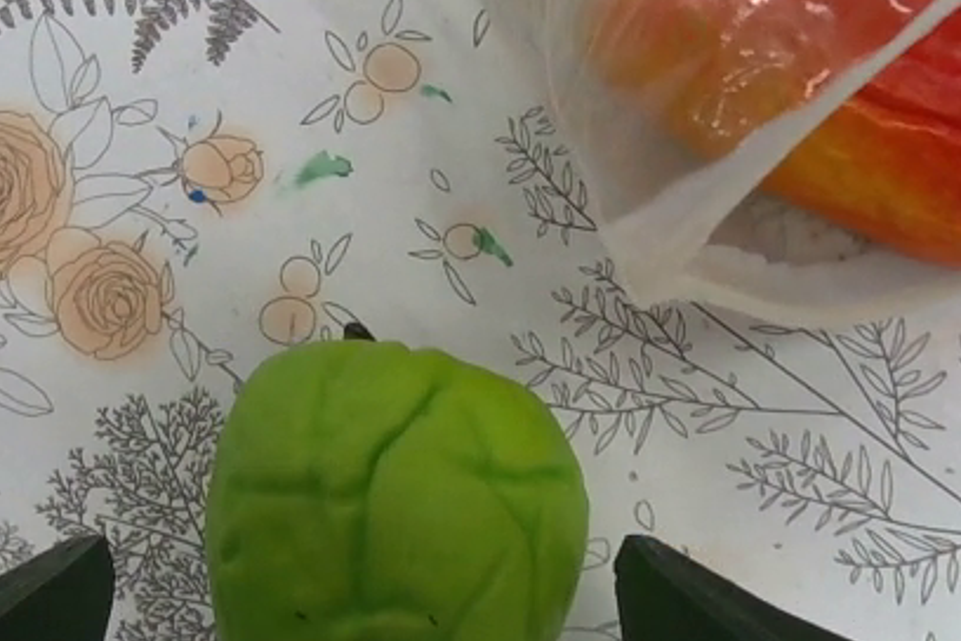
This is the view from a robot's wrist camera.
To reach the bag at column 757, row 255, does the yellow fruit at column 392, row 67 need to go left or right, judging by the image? right
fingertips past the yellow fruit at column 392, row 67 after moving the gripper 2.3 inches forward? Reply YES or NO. NO
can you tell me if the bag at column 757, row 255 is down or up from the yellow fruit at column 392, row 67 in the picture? down
